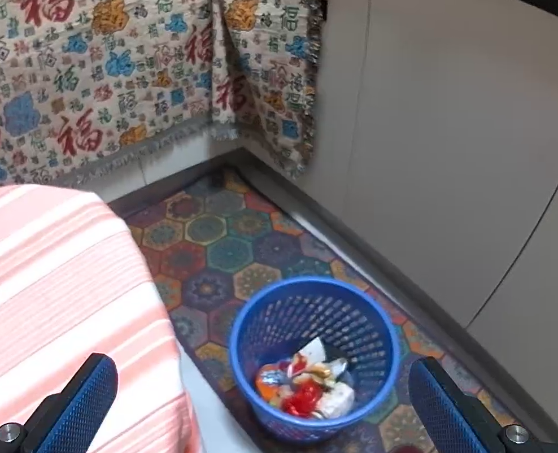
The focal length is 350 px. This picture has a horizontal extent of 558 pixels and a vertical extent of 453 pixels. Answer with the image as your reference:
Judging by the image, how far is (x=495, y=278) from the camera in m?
0.576

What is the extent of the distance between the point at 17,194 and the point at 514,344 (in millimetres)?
884

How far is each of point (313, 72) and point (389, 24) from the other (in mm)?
228

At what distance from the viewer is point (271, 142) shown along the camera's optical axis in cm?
90.4

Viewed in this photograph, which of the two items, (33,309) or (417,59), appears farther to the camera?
(417,59)

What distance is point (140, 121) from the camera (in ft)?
2.769

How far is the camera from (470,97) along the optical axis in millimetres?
506

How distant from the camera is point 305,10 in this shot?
2.080 ft

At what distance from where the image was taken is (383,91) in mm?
635

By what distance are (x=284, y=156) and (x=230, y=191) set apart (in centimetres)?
25.6

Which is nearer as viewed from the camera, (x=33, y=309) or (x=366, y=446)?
(x=33, y=309)

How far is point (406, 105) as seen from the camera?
0.609 m

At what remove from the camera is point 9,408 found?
0.176 meters

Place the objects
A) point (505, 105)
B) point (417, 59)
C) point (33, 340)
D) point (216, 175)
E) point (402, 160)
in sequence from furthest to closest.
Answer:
point (216, 175) > point (402, 160) > point (417, 59) > point (505, 105) > point (33, 340)

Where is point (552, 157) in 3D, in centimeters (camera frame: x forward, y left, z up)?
(40.3, -40.9, 11.3)

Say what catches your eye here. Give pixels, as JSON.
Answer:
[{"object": "blue mesh basket", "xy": [305, 429]}]

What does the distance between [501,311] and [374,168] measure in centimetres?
39.8

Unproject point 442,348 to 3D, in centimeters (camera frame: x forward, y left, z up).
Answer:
(67.9, -36.1, -25.8)
